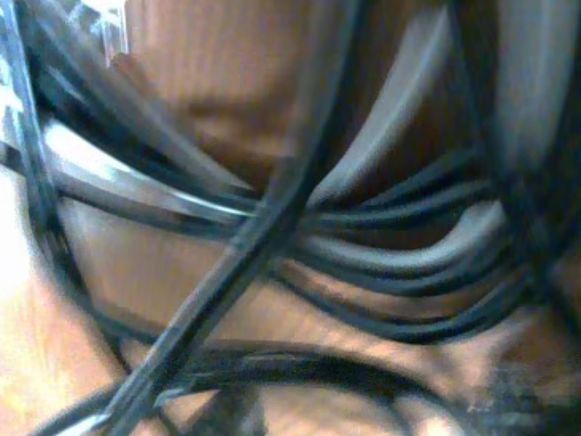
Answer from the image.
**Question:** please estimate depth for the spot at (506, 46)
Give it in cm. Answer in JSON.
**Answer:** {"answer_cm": 6}

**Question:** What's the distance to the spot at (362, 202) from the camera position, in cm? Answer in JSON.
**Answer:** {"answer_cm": 8}

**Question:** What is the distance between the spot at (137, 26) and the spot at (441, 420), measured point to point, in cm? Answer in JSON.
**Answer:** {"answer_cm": 10}

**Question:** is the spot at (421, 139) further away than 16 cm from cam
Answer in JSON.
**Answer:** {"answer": false}

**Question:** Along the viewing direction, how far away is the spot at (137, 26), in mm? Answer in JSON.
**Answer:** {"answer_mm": 106}

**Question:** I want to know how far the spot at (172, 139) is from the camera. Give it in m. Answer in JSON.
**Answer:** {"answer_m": 0.11}

